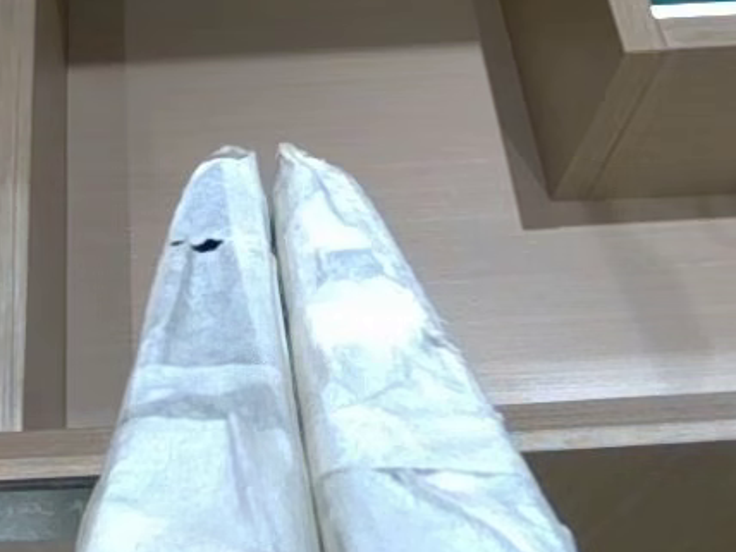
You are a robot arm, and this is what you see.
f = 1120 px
the surface at (570, 4) to the surface at (30, 227) straight line (m)	0.27
the surface at (494, 119) to the surface at (630, 171) straight line (m)	0.07
the surface at (671, 36) to the surface at (28, 155) straight line (m)	0.27
